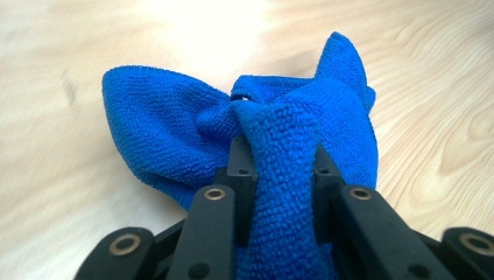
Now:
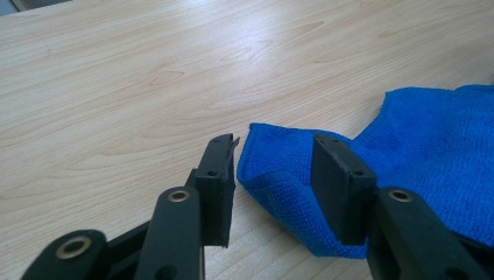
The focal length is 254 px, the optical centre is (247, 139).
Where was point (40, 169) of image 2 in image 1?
[107, 32]
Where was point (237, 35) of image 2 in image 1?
out of view
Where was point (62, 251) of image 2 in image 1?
on the gripper
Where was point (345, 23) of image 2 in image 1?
out of view
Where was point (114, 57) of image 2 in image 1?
out of view
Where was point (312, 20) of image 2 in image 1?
out of view
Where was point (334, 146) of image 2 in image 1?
on the gripper
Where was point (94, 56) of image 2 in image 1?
out of view
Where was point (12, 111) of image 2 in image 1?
out of view
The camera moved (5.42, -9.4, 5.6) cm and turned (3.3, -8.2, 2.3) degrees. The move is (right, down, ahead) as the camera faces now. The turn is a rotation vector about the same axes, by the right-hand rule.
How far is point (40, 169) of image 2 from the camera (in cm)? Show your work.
Match in image 1: (107, 32)
Lens distortion: small
Without the rotation = (107, 32) rotated by (-3.3, 8.2, -2.3) degrees = (150, 60)
Shift in x = 150 - 40 = 110 px
Pixels from centre = 150 - 247 = -97 px
Depth = (focal length * move right - pixels from centre * move ahead) / shift = (254 * 5.42 - (-97) * 5.6) / 110 = (1376.68 - (-543.2)) / 110 = 1919.88 / 110 = 17.5 cm
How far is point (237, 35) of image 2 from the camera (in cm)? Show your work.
Match in image 1: out of view, so can't triangulate
Estimated depth ~ 26.8 cm
